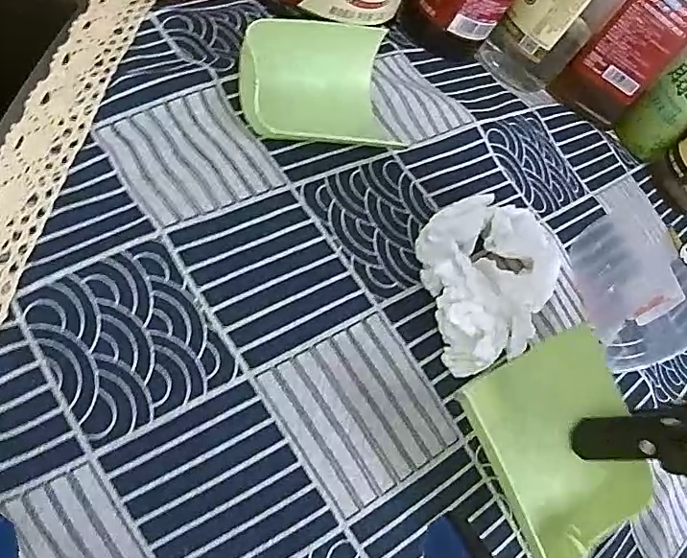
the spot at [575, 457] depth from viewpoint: 24 cm
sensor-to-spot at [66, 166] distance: 26 cm
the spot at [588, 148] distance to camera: 44 cm
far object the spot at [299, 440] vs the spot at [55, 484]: the spot at [299, 440]
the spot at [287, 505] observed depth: 23 cm
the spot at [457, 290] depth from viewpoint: 27 cm
